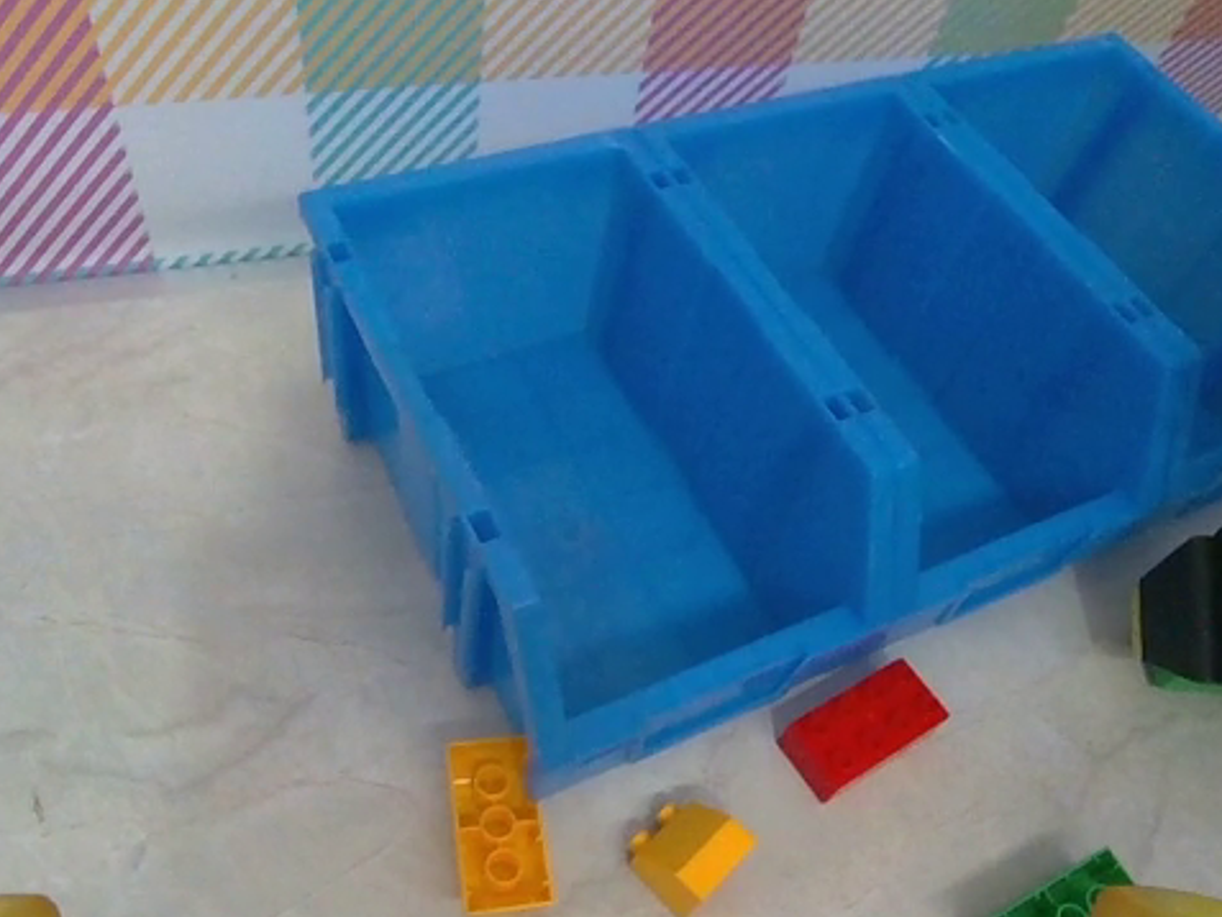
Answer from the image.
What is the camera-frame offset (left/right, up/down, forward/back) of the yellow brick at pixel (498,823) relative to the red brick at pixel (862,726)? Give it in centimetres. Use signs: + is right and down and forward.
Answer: [-14.4, 3.0, -3.7]
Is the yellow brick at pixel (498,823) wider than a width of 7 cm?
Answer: no
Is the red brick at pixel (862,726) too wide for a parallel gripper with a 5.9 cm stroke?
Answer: no
